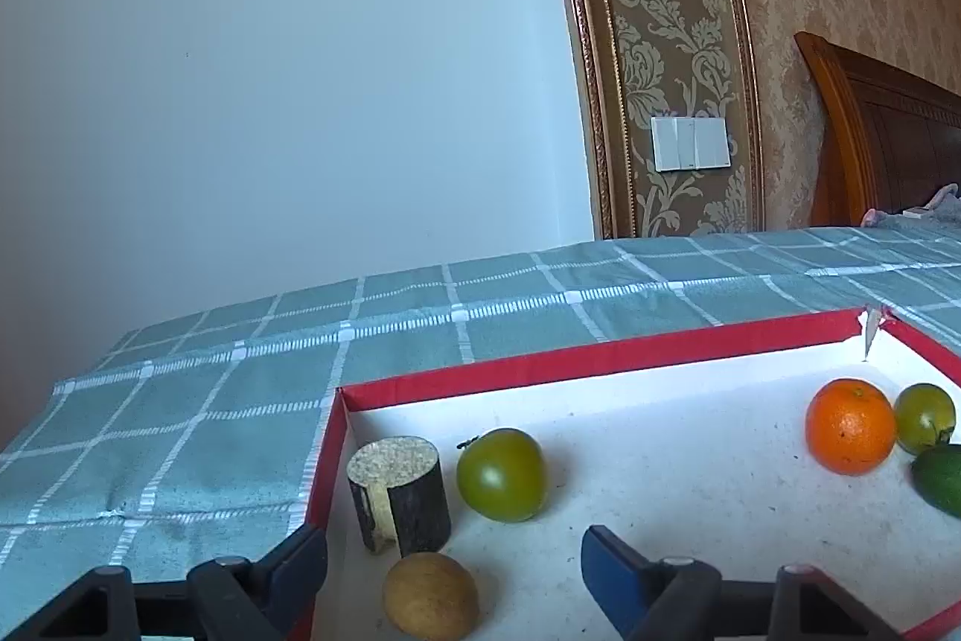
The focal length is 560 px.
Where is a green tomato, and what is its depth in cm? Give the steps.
Pixel: (501, 467)
Edges: (501, 429), (501, 521)
Size in the image = 521 - 429 = 92 px
Physical size ≈ 3.3 cm
Depth = focal length * physical size / size in the image = 560 * 3.3 / 92 = 20.1 cm
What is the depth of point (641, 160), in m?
0.755
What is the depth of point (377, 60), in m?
0.649
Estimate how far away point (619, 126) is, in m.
0.715
